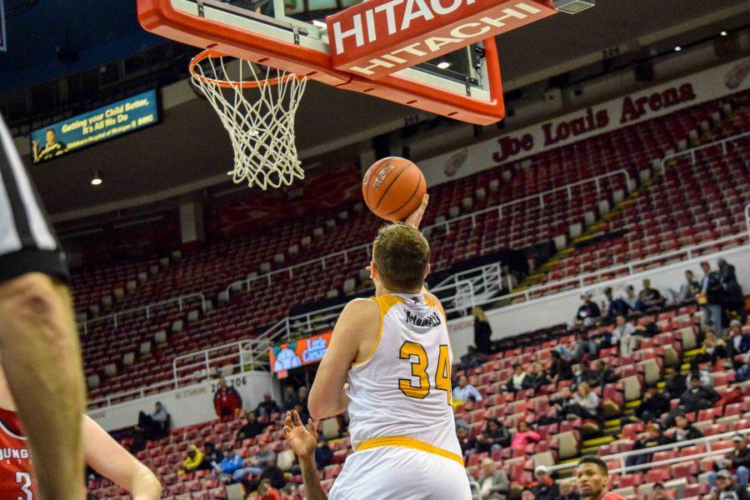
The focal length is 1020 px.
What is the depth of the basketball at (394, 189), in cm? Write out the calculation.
Edges: (394, 156), (394, 222)
Physical size ≈ 27.7 cm
Size in pixels = 222 - 156 = 66 px
Distance = focal length · physical size / size in pixels = 1020 · 27.7 / 66 = 428.1 cm
